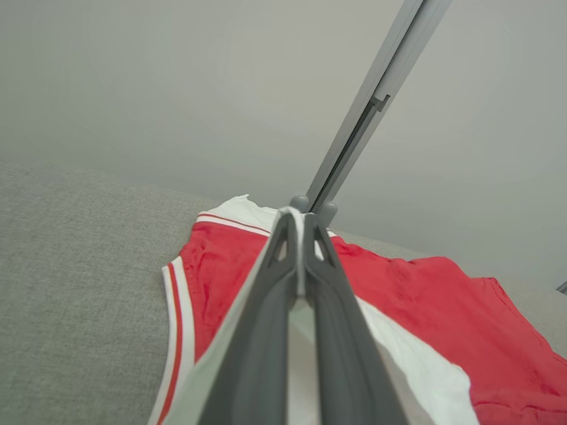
<question>Can you tell how far the point at (392, 268) is from the camera (cm)?</question>
<answer>Estimated at 33.5 centimeters.</answer>
<question>Which is nearer to the camera, would you say: the point at (77, 41) or the point at (64, 273)?</question>
<answer>The point at (64, 273) is the nearer one.</answer>
<question>Give me the depth of the point at (531, 334). Answer in cm.</question>
<answer>Roughly 31.2 centimeters.</answer>
<question>How far back from the lens is the point at (381, 18) (cm)?</question>
<answer>Maybe 44.7 centimeters.</answer>
<question>How much farther off is the point at (561, 215) than the point at (533, 47) (cm)?</question>
<answer>The point at (561, 215) sits 26.4 centimeters further back.</answer>
<question>Distance of the point at (381, 18) relative to the point at (77, 41) (cm)?</question>
<answer>Approximately 48.1 centimeters.</answer>
<question>what's the real distance the point at (561, 215) to the point at (533, 47)
Answer in cm.</question>
<answer>52.7 centimeters or so.</answer>
<question>distance the point at (64, 273) and the point at (392, 268)
Answer in cm.</question>
<answer>Around 30.6 centimeters, point to point.</answer>
